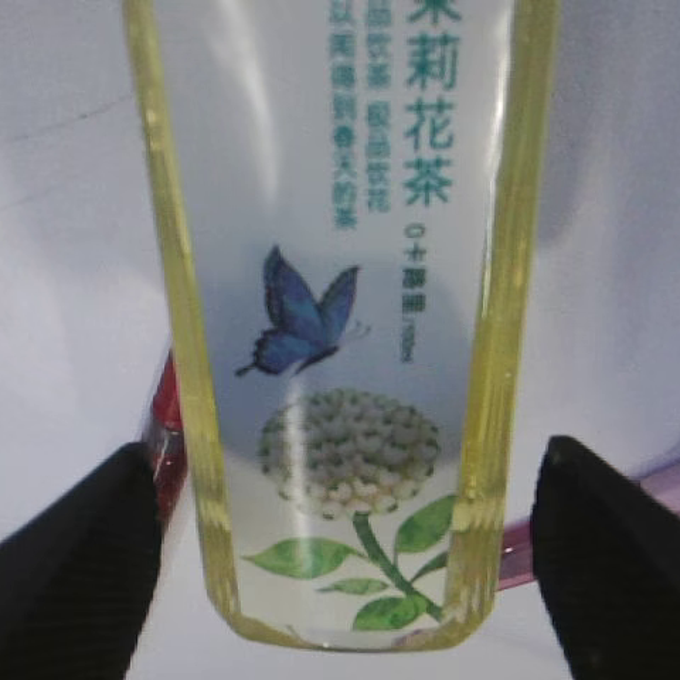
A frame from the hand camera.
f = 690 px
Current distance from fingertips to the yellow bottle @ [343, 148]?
I estimate 5.8 cm.

